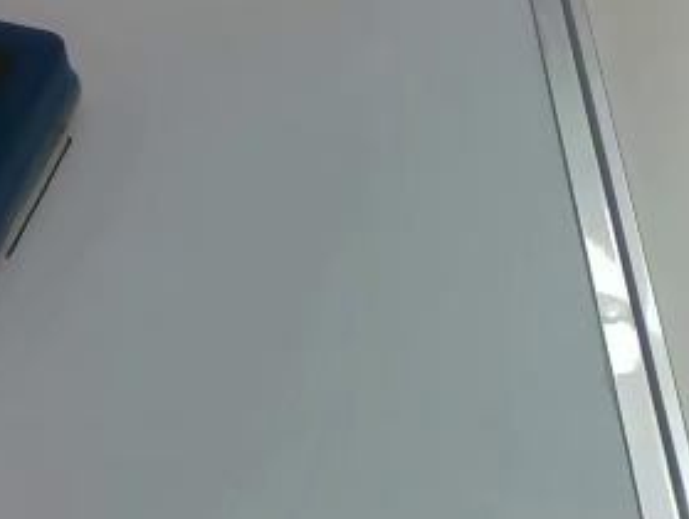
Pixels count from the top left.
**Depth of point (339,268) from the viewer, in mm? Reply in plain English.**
Relative to the camera, point (339,268) sits at a depth of 451mm.

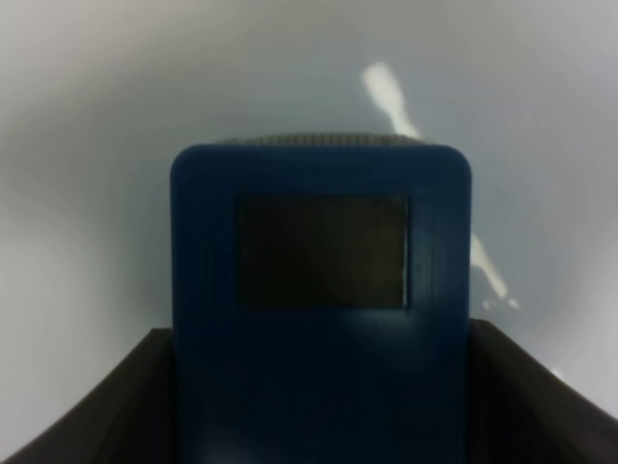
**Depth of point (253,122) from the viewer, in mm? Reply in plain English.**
Relative to the camera, point (253,122) sits at a depth of 133mm.

